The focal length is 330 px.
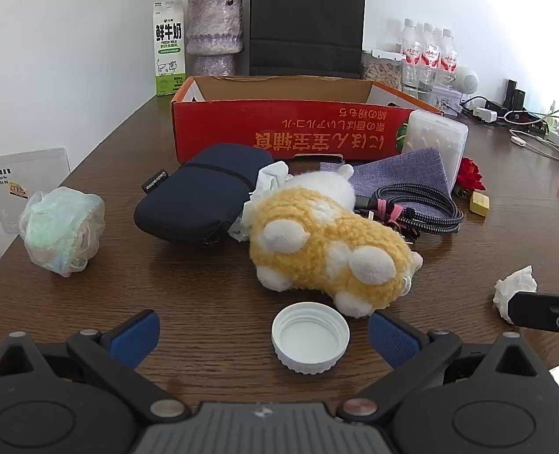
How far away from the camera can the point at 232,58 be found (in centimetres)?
68.7

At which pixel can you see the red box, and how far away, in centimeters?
(285, 130), 35.2 centimeters

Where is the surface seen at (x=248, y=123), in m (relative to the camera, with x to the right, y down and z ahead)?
(-0.032, -0.111, 0.340)

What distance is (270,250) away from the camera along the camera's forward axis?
0.18 metres

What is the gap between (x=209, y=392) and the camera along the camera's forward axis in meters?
0.15

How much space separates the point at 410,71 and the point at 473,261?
0.62 meters

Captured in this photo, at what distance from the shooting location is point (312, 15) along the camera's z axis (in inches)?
24.60

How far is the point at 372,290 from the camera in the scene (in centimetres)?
17.1

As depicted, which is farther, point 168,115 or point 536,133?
point 536,133

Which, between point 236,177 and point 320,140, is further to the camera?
point 320,140

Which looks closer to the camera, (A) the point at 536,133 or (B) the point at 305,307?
(B) the point at 305,307

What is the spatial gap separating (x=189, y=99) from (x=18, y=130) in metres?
0.84

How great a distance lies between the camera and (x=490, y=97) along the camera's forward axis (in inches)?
33.10

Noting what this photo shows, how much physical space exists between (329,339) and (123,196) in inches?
9.74

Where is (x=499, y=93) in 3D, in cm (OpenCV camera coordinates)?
(72.3, -43.6, 83.2)

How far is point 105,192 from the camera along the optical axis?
1.020ft

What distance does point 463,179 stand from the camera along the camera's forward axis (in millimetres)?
333
